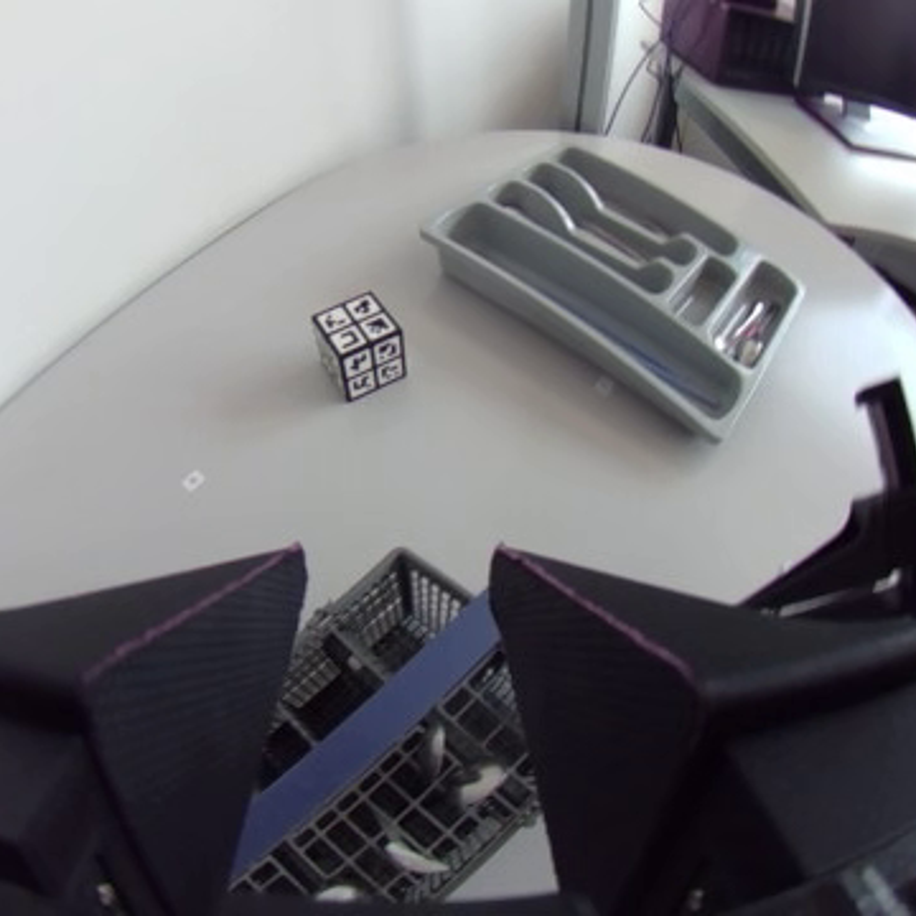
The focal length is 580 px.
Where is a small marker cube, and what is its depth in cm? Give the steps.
Position in the image: (354, 329)
Edges: (342, 304), (381, 387)
Size in pixels = sqrt((381 - 342)^2 + (387 - 304)^2) = 92 px
Real size: about 8.1 cm
Depth = focal length * real size / size in pixels = 580 * 8.1 / 92 = 51.1 cm
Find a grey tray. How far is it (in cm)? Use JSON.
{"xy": [660, 291], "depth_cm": 55.0}
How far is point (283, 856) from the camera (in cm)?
21.2
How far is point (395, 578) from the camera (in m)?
0.316
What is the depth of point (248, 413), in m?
0.518
